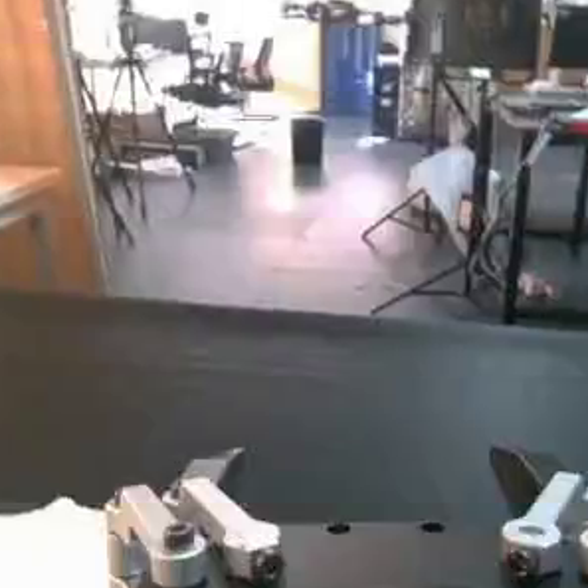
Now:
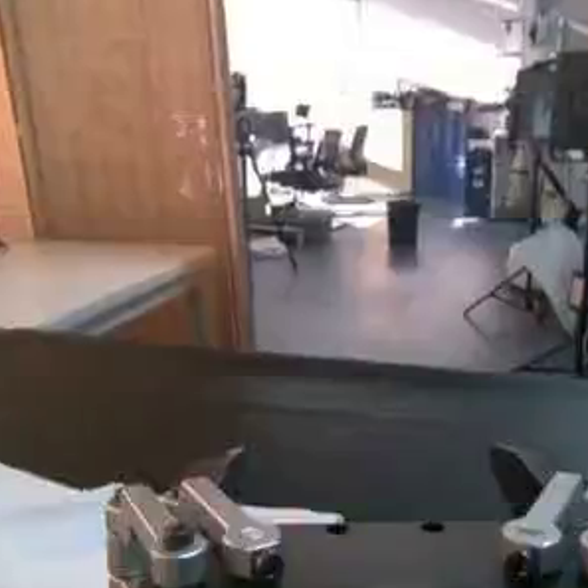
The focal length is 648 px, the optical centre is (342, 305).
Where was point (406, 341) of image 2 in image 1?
[302, 265]
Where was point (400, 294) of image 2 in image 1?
[302, 216]
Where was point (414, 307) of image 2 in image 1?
[313, 230]
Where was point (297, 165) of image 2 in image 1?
[197, 78]
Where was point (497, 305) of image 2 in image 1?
[396, 228]
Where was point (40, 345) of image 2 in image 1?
out of view
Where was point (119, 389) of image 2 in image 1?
out of view
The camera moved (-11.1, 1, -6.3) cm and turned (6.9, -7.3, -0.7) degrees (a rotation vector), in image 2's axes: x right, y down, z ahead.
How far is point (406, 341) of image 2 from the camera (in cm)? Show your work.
Same point in image 1: (302, 265)
Lens distortion: small
With the camera's turn undone = (302, 265) rotated by (-6.9, 7.3, 0.7) degrees = (385, 343)
Disparity in x = 385 - 406 = -21 px
Pixels from centre = 385 - 342 = 43 px
Depth = (focal length * move right - pixels from centre * move ahead) / disparity = (648 * (-11.1) - 43 * (-6.3)) / (-21) = (-7192.8 - (-270.9)) / (-21) = -6921.9 / (-21) = 329.6 cm
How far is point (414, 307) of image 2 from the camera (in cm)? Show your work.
Same point in image 1: (313, 230)
Lens distortion: small
With the camera's turn undone = (313, 230) rotated by (-6.9, 7.3, 0.7) degrees = (396, 309)
Disparity in x = 396 - 414 = -18 px
Pixels from centre = 396 - 342 = 54 px
Depth = (focal length * move right - pixels from centre * move ahead) / disparity = (648 * (-11.1) - 54 * (-6.3)) / (-18) = (-7192.8 - (-340.2)) / (-18) = -6852.6 / (-18) = 380.7 cm
